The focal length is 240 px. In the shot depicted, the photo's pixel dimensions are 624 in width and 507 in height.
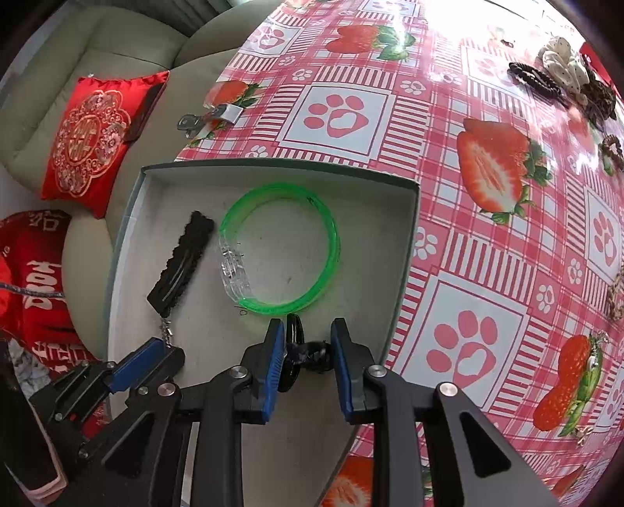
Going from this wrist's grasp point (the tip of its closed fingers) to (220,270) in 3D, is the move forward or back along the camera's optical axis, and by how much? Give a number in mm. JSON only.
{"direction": "forward", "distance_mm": 25}

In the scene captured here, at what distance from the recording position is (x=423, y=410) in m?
0.063

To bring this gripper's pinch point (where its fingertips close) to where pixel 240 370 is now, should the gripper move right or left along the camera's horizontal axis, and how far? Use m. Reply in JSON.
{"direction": "left", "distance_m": 0.025}

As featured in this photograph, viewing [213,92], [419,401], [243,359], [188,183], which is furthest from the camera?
[213,92]

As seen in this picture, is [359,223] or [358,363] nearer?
[358,363]

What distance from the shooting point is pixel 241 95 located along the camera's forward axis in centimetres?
18.6

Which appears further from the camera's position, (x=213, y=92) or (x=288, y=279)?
(x=213, y=92)

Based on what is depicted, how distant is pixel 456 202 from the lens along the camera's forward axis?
0.394 feet

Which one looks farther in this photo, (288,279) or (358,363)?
(288,279)

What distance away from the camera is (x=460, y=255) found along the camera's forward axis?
0.382ft

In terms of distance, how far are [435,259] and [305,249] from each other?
0.075 metres

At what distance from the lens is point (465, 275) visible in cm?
11.4

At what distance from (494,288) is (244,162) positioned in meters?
0.164

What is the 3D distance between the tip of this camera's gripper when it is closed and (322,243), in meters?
0.050

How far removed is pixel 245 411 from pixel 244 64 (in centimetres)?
29.4

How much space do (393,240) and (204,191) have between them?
0.138 m

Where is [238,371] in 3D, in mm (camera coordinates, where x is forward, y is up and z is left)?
(78, -38, 24)

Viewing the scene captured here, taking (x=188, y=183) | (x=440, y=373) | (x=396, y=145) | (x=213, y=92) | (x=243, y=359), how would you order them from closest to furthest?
(x=243, y=359), (x=440, y=373), (x=396, y=145), (x=188, y=183), (x=213, y=92)

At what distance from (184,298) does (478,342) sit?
0.199 meters

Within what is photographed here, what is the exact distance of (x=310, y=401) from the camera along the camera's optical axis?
12.7 centimetres

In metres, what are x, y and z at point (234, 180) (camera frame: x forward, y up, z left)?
(0.145, 0.056, 0.046)

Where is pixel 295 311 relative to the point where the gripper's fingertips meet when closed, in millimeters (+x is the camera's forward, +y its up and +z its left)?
(3, 12, 7)

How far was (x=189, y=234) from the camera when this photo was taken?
0.161 m

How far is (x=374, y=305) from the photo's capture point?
0.123 metres

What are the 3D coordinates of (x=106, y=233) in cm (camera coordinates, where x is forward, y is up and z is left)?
(41.2, 7.7, 46.5)

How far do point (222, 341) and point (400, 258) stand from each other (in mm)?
122

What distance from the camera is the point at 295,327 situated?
12.8 cm
